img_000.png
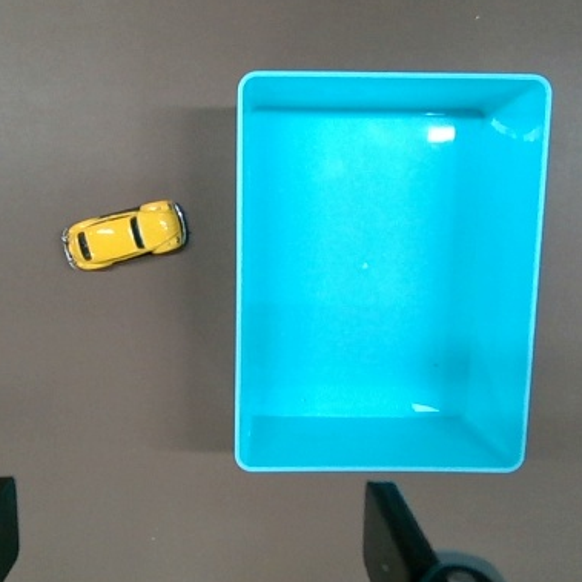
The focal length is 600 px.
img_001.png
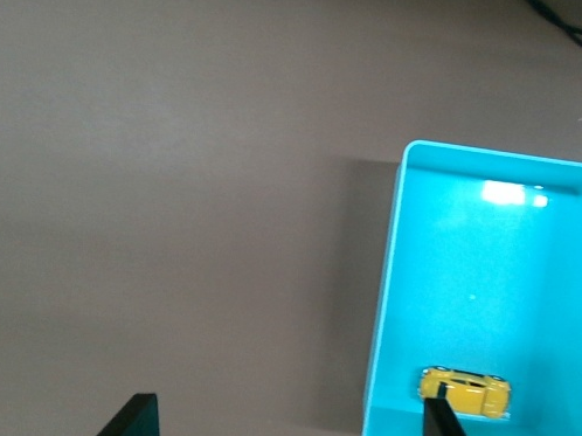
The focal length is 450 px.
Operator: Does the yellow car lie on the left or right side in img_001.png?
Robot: right
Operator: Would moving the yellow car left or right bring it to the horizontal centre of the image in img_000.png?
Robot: right
